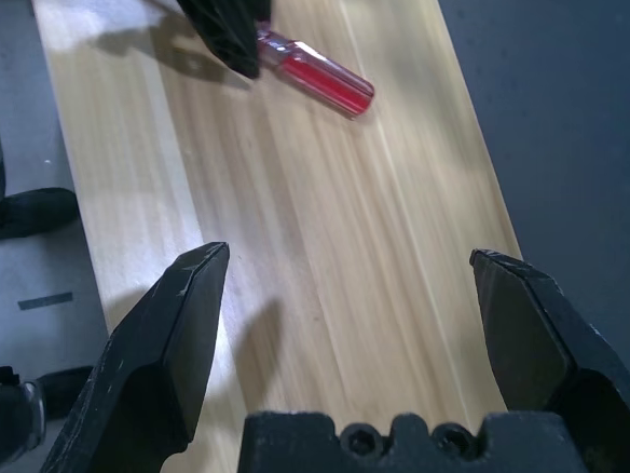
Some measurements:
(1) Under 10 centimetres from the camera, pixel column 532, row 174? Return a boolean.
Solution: false
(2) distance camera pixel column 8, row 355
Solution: 62.9 centimetres
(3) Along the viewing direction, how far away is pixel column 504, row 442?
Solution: 6.0 centimetres
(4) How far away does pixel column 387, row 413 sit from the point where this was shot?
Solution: 24.8 centimetres
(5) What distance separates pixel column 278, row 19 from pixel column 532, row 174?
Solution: 21.0 centimetres
